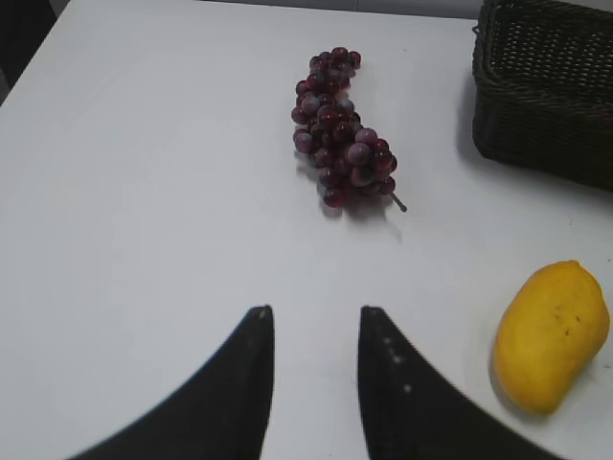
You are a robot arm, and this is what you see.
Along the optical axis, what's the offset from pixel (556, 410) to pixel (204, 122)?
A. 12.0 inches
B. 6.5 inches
B
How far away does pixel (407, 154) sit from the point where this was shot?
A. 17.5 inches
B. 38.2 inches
A
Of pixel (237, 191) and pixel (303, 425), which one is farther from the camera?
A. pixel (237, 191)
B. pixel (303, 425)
A
